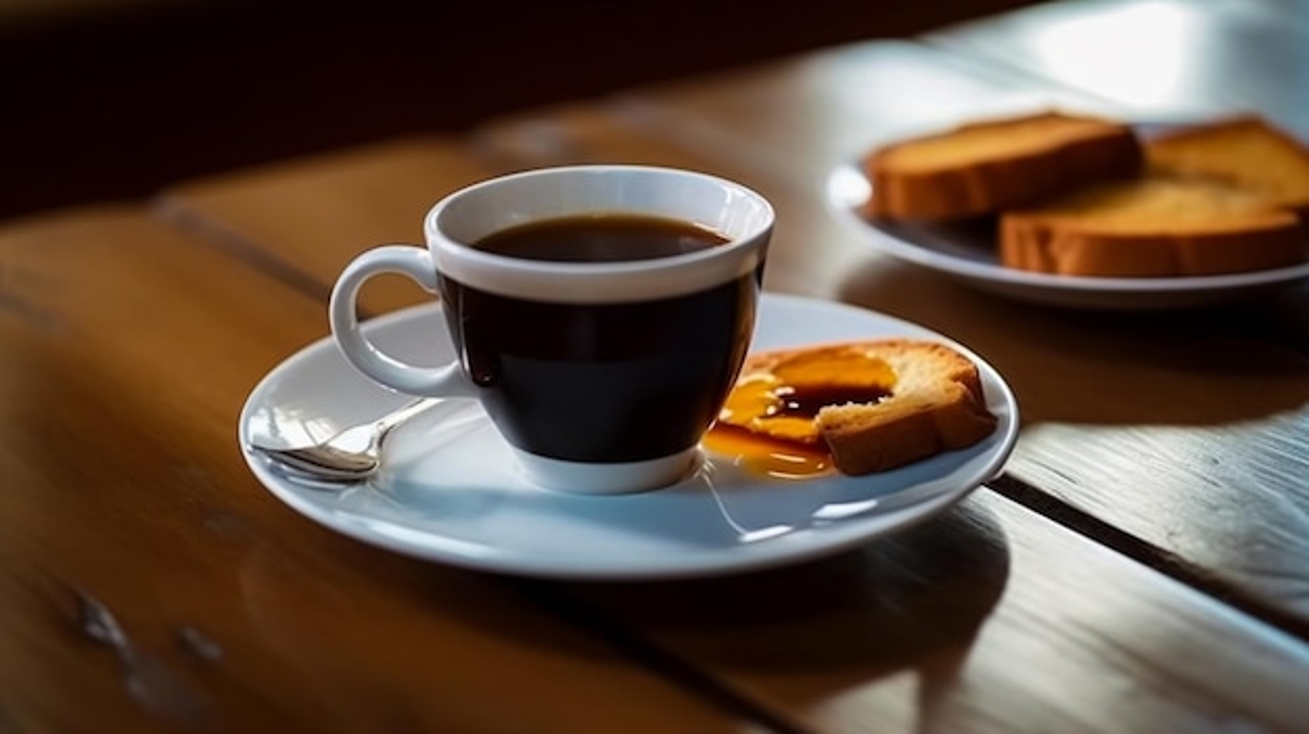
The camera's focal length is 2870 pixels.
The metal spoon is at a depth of 25.6 in.
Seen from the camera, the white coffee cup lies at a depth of 23.9 in.
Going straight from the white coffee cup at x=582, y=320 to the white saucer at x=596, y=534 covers 1.8 in.
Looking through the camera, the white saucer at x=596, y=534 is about 23.9 in away.
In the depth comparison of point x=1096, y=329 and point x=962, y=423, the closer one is point x=962, y=423.
